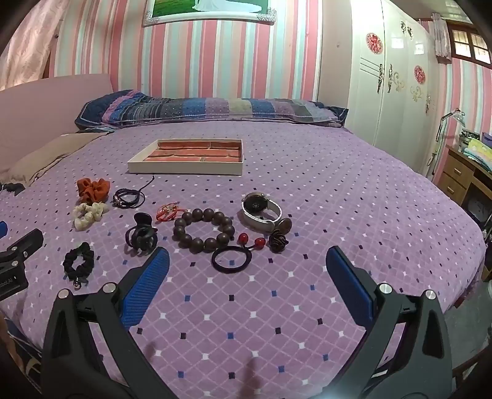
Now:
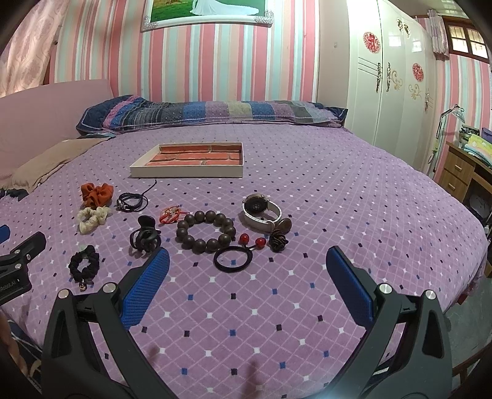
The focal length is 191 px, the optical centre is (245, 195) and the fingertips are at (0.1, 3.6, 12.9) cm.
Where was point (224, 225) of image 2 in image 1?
[222, 224]
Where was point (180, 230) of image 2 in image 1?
[177, 228]
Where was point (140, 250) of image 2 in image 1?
[136, 248]
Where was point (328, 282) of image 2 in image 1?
[328, 284]
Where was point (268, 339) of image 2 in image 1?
[267, 342]
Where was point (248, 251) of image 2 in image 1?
[248, 251]
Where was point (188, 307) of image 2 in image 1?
[185, 308]
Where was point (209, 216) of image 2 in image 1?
[207, 214]
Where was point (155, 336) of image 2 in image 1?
[151, 338]
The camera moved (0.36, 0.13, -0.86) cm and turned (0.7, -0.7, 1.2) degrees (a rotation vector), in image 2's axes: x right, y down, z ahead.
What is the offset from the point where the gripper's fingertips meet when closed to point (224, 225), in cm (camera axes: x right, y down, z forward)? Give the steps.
Match in image 1: (222, 224)
Lens distortion: small
Corrected for the turn = (222, 224) rotated by (-0.7, 0.7, -1.2) degrees = (225, 227)
Parallax in y = 227 - 225 = 2 px, too small to triangulate
Depth by eye ≈ 31.1 cm
Right of the camera = (x - centre x) · depth / focal length = (224 - 245) · 31.1 / 191 = -3.4 cm
Down from the camera = (y - centre y) · depth / focal length = (225 - 195) · 31.1 / 191 = 4.9 cm
From the fingertips = (right, down, depth) - fingertips = (-3.4, 4.9, 31.1) - (0.1, 3.6, 12.9) = (-3.5, 1.3, 18.2) cm
Between the fingers? no
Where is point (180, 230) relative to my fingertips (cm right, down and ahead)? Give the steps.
Match in image 1: (177, 228)
Lens distortion: small
Corrected for the turn = (177, 228) rotated by (-0.7, 0.7, -1.2) degrees = (180, 232)
Parallax in y = 232 - 230 = 2 px, too small to triangulate
Depth by eye ≈ 28.9 cm
Right of the camera ≈ -10.4 cm
Down from the camera ≈ 5.5 cm
From the fingertips = (right, down, depth) - fingertips = (-10.4, 5.5, 28.9) - (0.1, 3.6, 12.9) = (-10.5, 1.9, 16.0) cm
Between the fingers? no
